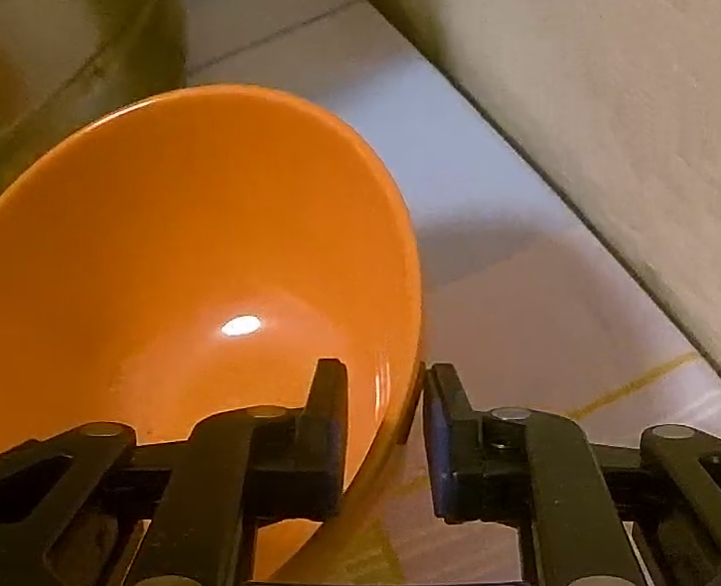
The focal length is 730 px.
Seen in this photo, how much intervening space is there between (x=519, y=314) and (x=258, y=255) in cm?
10.8

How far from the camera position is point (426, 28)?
1.274ft

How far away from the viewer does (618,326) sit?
9.98 inches

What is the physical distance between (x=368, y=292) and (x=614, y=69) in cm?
11.5

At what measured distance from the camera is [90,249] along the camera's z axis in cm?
20.2

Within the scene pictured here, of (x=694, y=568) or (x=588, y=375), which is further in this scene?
(x=588, y=375)

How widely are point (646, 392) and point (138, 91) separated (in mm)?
272

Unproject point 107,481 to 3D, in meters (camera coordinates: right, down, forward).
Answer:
(-0.030, 0.023, 0.083)

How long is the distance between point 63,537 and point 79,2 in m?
0.293

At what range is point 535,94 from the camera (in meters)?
0.296

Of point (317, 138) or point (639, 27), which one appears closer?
point (317, 138)

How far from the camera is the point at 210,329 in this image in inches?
8.51

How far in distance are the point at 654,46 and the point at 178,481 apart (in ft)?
0.590

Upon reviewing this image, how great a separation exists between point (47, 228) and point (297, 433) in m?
0.128

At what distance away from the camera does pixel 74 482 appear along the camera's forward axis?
0.079 meters

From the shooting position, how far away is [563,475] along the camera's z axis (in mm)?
81

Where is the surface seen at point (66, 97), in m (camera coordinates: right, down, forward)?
(-0.136, -0.086, 0.313)

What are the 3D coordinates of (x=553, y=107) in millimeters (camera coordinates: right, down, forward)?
(78, -73, 285)

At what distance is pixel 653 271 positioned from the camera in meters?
0.265

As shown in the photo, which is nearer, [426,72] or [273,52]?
[426,72]

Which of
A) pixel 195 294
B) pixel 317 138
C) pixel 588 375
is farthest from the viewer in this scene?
pixel 588 375

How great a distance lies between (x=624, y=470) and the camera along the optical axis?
0.289 ft

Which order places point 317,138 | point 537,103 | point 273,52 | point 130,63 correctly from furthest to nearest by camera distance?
point 273,52, point 130,63, point 537,103, point 317,138
